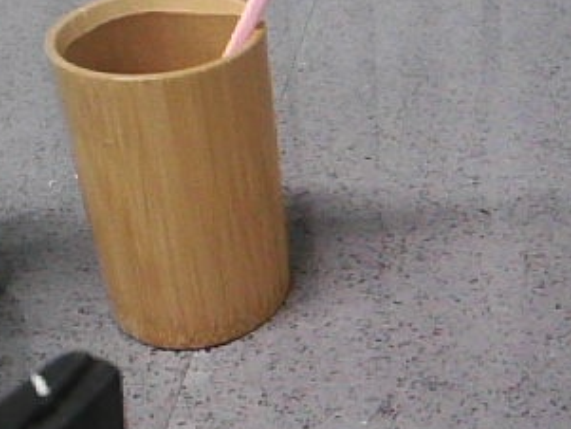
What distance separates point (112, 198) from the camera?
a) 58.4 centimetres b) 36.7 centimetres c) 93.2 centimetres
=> b
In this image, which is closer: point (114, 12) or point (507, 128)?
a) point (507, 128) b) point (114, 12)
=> b
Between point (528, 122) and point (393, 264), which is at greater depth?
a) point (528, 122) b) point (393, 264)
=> a
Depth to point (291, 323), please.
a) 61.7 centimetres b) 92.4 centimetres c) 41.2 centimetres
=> c
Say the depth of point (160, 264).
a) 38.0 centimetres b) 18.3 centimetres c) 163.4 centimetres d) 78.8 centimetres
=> a
